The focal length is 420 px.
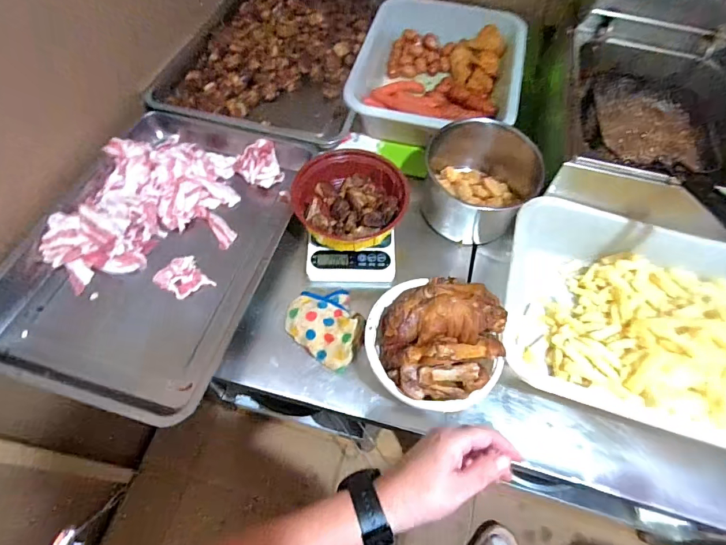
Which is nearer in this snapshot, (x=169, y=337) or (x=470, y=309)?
(x=470, y=309)

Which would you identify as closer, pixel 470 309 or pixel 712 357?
pixel 470 309

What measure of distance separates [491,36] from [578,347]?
0.660m

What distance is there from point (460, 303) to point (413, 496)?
0.211m

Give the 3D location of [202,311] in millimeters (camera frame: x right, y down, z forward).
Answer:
(-228, 55, 596)

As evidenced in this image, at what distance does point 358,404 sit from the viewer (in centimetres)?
54.3

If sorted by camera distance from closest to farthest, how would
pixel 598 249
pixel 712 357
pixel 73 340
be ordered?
pixel 712 357 → pixel 73 340 → pixel 598 249

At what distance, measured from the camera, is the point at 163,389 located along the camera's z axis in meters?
0.529

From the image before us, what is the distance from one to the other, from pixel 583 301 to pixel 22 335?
0.790m

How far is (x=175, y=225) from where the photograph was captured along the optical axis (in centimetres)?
65.5

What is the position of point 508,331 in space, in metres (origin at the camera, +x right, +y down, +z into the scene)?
(0.207, 0.084, 0.598)

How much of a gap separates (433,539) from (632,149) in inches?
39.68

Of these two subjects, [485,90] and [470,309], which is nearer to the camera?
[470,309]

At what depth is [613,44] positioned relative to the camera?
2.313 ft

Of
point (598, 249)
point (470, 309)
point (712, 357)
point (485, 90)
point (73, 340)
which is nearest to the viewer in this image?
point (470, 309)

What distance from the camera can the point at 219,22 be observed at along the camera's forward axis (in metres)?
0.885

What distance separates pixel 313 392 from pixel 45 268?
0.430 meters

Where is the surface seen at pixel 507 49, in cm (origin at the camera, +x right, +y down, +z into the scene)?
(28.9, -44.7, 83.8)

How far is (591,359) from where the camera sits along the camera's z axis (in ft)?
1.795

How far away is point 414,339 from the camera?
48.3 cm

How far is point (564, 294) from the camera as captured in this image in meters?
0.633

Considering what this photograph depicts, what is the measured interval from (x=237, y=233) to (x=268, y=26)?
1.694 ft

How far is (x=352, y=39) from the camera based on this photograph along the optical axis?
2.961ft
